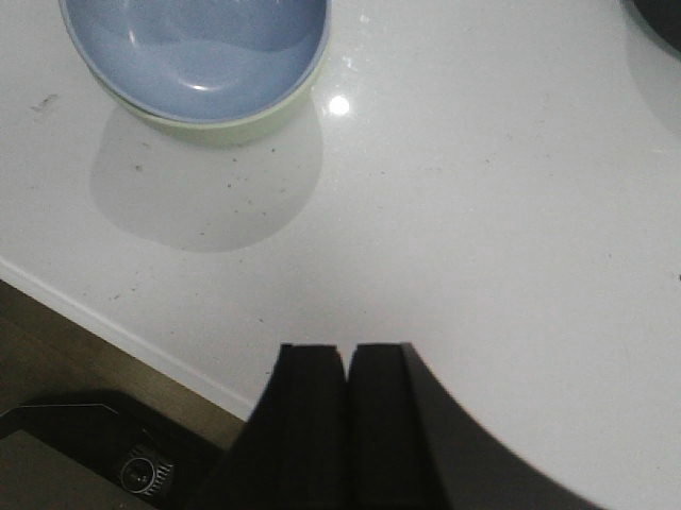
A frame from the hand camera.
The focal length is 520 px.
### does the camera sit more than 30 inches from the spot at (403, 105)
Return a boolean.
False

### As seen in the photo, which lies farther from the camera: the spot at (413, 420) or the spot at (625, 288)? Use a full sentence.
When the spot at (413, 420) and the spot at (625, 288) are compared by camera distance, the farther is the spot at (625, 288).

### What is the distance between the camera and the spot at (54, 259) in inches? Use a full sentence.
In camera coordinates, the spot at (54, 259) has a depth of 12 inches.

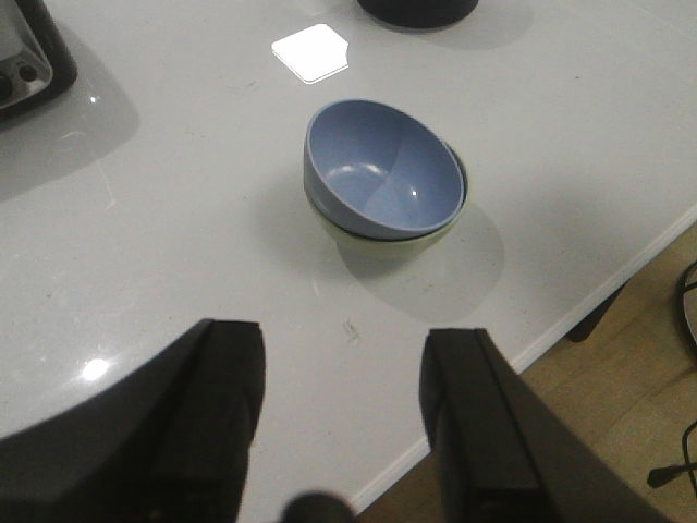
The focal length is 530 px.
### does the camera sit more than 50 inches from the spot at (32, 44)
Return a boolean.
False

### As seen in the photo, which lies farther from the camera: the spot at (229, 217) or the spot at (314, 128)? Use a full sentence.
When the spot at (229, 217) and the spot at (314, 128) are compared by camera distance, the farther is the spot at (229, 217).

### What is the distance between the camera and the spot at (616, 276) in inches? Use a full sentence.
In camera coordinates, the spot at (616, 276) has a depth of 18 inches.

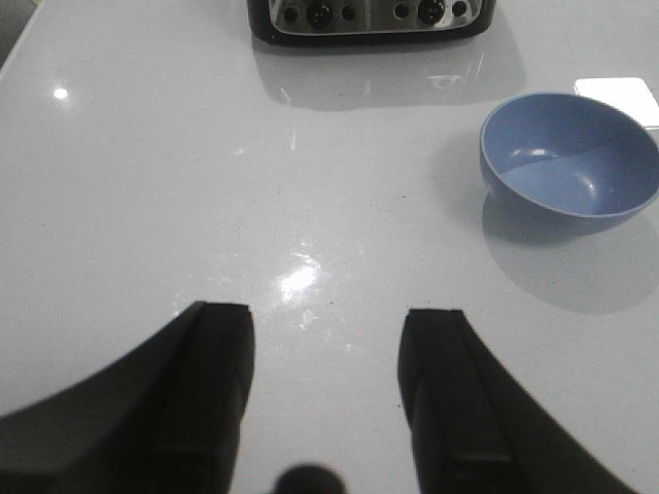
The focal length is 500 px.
### does the camera sit more than 8 inches from the spot at (306, 333)
Return a boolean.
True

### As seen in the photo, which lies farther from the camera: the spot at (350, 201) or the spot at (76, 42)? Use a full sentence.
When the spot at (350, 201) and the spot at (76, 42) are compared by camera distance, the farther is the spot at (76, 42).

### What is the distance between the camera and the spot at (517, 215) in inches? Use a full sentence.
In camera coordinates, the spot at (517, 215) has a depth of 15 inches.

